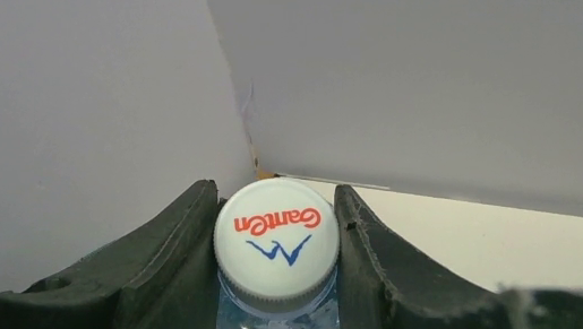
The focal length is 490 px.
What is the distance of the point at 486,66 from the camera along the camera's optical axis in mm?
543

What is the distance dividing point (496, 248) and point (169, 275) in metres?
0.611

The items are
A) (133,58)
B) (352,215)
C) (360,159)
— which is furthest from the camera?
(360,159)

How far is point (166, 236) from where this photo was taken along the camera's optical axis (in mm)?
98

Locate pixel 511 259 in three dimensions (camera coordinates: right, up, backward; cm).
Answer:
(26.9, -11.6, -60.4)

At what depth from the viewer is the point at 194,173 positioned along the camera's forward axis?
0.636 m

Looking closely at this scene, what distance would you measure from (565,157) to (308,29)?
347mm

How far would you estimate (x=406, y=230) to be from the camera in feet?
2.188

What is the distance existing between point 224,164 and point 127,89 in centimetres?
23.6

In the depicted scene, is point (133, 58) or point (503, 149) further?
point (503, 149)

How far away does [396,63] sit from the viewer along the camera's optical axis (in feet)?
1.906

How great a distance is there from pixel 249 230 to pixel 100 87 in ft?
1.306

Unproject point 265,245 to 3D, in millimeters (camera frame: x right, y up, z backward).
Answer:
(-6, -19, -114)

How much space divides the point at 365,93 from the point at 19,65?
1.302 ft

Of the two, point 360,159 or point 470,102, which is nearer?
point 470,102

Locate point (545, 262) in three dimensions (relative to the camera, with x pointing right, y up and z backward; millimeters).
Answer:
(305, -118, -592)

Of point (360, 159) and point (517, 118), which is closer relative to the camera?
point (517, 118)

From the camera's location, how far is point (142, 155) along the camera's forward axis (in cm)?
53.3

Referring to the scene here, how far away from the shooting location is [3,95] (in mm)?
372

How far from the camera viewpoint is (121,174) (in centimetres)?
50.8

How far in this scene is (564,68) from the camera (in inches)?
20.16

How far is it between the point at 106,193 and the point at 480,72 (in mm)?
425

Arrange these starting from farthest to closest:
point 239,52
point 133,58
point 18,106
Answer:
1. point 239,52
2. point 133,58
3. point 18,106
